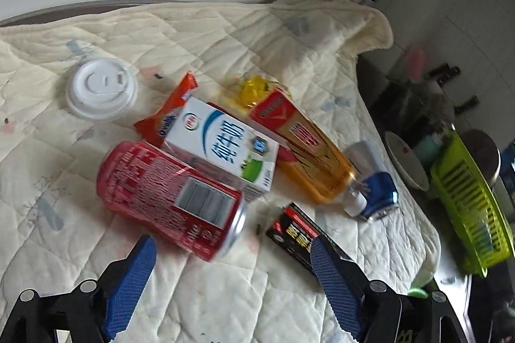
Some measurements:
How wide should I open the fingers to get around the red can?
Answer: 5.2 centimeters
